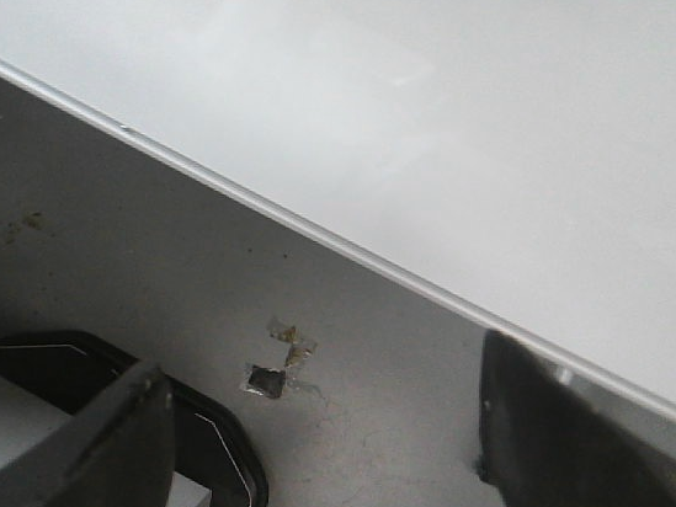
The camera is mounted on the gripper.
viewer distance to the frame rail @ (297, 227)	0.475 metres
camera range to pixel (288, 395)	1.119 metres
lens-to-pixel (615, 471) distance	0.074 metres
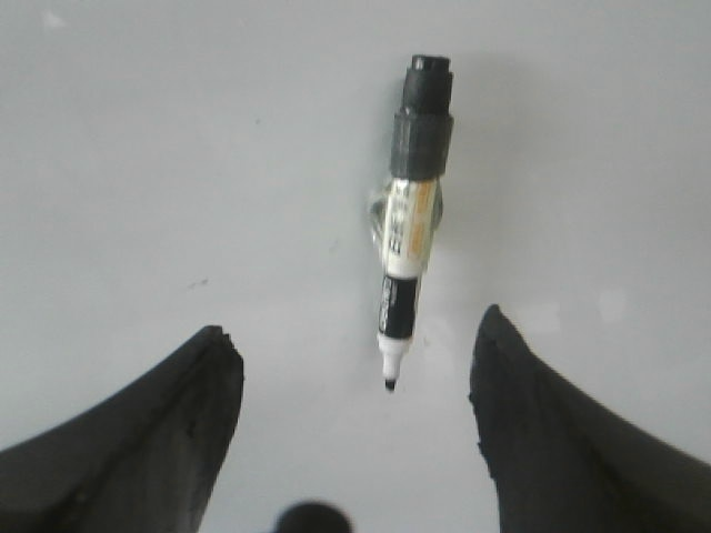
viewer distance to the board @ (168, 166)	0.207 metres
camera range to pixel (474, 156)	0.212 metres
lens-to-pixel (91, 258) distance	0.223 metres
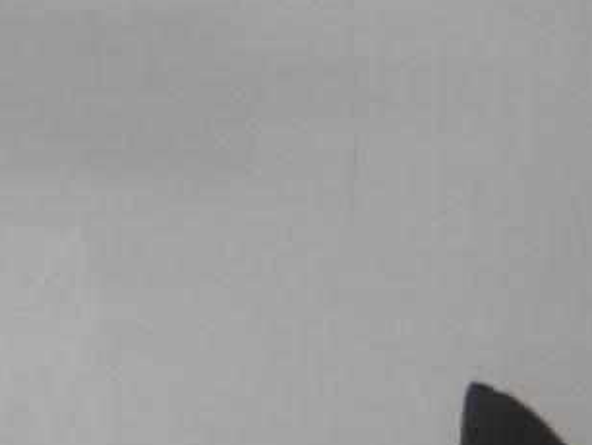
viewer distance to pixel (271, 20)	0.317 metres
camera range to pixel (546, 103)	0.342 metres
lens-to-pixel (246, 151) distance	0.338 metres
